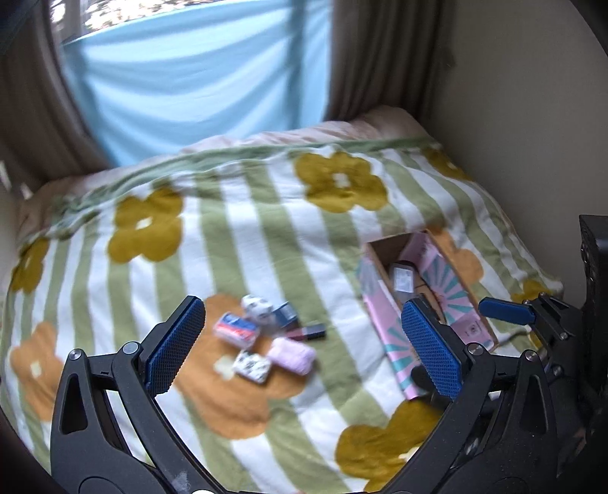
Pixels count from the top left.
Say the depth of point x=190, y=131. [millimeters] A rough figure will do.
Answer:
884 mm
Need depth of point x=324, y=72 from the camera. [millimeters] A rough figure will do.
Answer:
908 mm
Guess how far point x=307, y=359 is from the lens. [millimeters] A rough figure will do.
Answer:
366 mm
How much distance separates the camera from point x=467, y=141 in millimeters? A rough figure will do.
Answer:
799 mm
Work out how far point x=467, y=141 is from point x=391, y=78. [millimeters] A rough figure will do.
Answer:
444 mm
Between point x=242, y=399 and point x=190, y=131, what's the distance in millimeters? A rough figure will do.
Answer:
1014 mm
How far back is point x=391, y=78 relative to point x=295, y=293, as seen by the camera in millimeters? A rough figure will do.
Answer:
350 mm
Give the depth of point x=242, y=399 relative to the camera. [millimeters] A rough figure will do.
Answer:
334 mm
